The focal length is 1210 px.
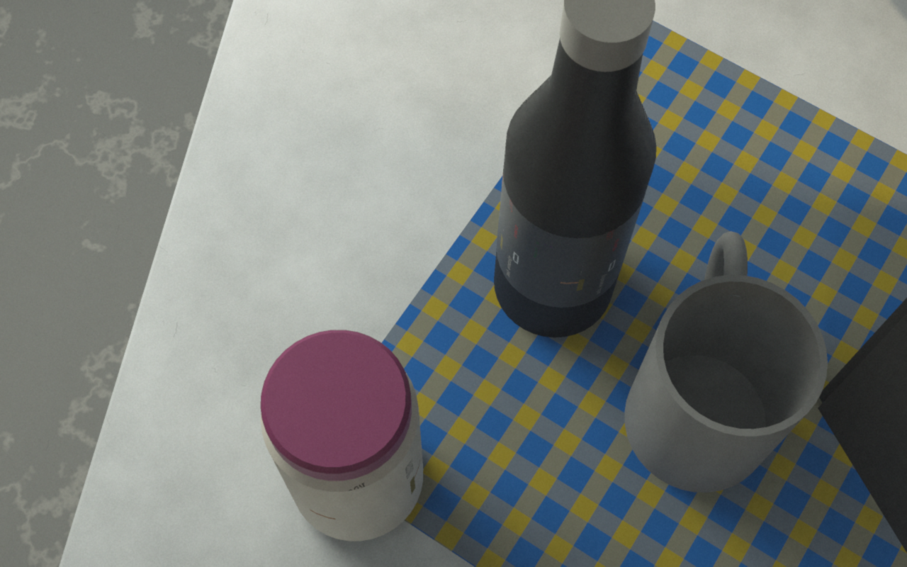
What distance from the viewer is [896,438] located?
20.50 inches

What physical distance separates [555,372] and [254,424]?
0.484 ft

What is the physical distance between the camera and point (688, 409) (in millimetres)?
484

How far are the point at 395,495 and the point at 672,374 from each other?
0.527 feet

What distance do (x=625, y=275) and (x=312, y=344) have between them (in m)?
0.204

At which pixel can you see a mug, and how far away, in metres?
(725,375), 0.586 metres

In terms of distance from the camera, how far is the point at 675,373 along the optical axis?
1.924ft

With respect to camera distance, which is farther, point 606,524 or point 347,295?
point 347,295

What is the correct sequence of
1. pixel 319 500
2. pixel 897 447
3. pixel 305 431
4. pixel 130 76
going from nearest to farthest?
pixel 305 431 → pixel 319 500 → pixel 897 447 → pixel 130 76

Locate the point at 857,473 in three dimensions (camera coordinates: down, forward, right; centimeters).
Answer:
(8.9, 57.2, 19.0)

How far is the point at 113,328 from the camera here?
54.85 inches

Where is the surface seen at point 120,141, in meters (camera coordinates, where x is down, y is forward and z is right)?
(-0.174, 1.489, -0.409)

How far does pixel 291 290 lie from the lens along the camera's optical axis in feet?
1.993

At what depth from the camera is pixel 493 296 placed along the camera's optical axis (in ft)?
1.989

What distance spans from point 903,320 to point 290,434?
0.792ft

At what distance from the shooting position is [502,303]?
0.597 metres

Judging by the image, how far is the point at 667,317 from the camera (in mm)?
500

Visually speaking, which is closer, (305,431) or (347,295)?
(305,431)
